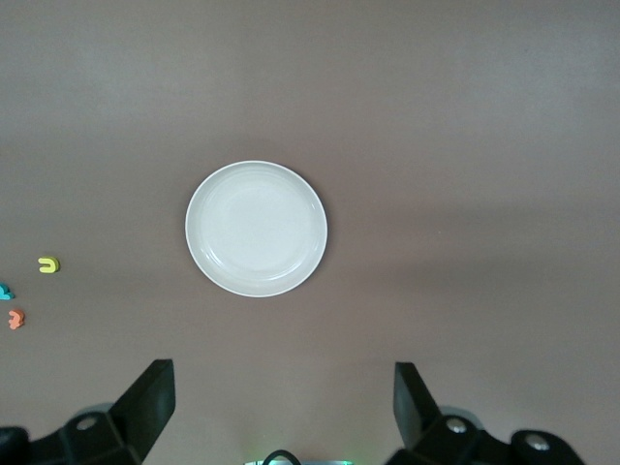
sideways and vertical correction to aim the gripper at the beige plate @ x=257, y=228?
Left by 6.6 centimetres / up by 2.4 centimetres
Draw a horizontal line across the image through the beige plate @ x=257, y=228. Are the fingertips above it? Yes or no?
No
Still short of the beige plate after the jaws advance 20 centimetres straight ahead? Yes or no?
Yes
